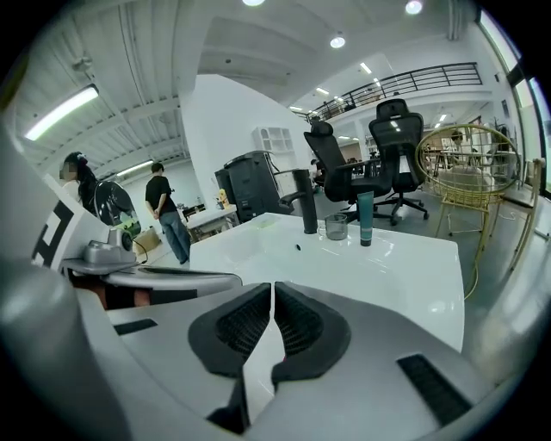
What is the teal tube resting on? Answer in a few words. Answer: The white table
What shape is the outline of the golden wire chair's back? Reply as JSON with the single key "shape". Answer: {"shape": "oval"}
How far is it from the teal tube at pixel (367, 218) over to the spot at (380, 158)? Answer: 129 centimetres
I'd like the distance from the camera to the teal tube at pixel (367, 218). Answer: 22 centimetres
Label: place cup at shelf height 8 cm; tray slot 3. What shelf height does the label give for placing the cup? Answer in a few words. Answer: 8 cm
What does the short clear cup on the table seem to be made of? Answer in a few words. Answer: Glass or clear plastic
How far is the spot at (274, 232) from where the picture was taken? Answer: 45 centimetres
